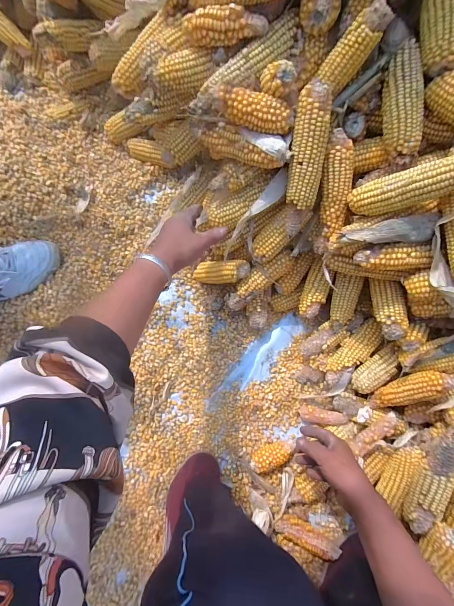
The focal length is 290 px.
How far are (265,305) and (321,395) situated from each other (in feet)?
0.748

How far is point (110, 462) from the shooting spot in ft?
0.674

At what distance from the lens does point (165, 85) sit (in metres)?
0.411

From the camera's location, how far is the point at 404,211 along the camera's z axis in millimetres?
420

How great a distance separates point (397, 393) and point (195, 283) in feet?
1.447

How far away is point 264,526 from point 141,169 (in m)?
0.783

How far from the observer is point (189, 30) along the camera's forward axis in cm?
38.7

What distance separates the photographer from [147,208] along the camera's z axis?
65.8 centimetres

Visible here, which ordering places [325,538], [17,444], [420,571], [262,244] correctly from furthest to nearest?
[325,538]
[262,244]
[420,571]
[17,444]

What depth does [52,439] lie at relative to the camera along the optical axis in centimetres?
18.4

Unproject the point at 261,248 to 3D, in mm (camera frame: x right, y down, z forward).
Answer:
(61, -95, 513)

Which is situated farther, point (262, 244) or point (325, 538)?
point (325, 538)

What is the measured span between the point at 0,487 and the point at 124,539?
556 mm

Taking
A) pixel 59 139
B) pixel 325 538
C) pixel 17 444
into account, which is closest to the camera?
pixel 17 444

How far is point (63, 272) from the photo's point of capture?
1.918 feet

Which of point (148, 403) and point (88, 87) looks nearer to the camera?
point (148, 403)

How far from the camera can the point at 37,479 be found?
0.163 m

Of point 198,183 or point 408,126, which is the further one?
point 198,183

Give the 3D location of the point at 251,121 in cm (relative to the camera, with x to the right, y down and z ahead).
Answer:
(3.3, -24.4, 39.1)

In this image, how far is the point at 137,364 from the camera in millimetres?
610

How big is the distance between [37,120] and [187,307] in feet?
1.770

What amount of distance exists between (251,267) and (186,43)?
353 mm

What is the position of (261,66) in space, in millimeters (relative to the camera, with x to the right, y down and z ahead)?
(46, -321, 394)
